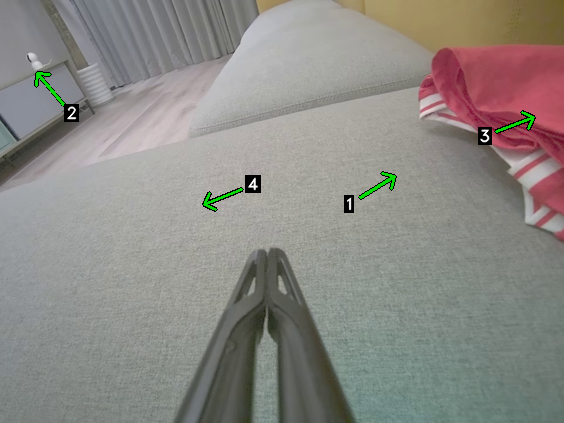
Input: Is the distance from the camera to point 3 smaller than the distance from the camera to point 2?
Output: yes
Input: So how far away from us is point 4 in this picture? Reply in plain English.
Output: I'd estimate 26.4 cm.
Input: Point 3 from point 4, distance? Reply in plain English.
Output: Around 24.2 cm, point to point.
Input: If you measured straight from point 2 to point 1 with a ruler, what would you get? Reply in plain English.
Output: Around 300.0 cm.
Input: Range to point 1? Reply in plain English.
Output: Looks like 24.0 cm.
